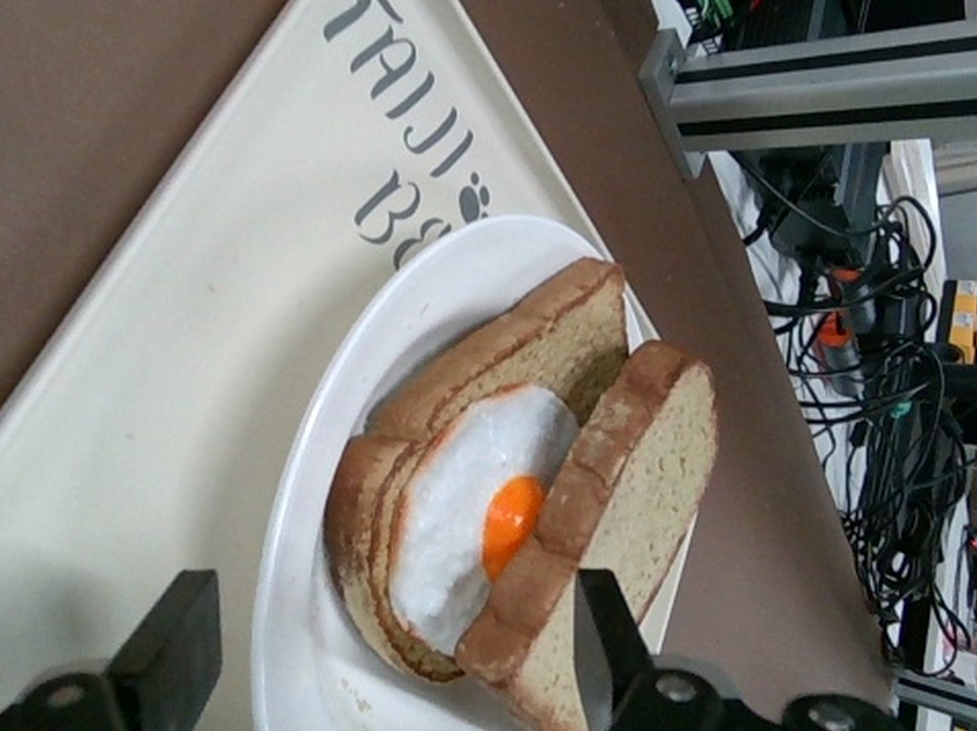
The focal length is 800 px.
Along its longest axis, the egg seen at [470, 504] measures 0.09 m.
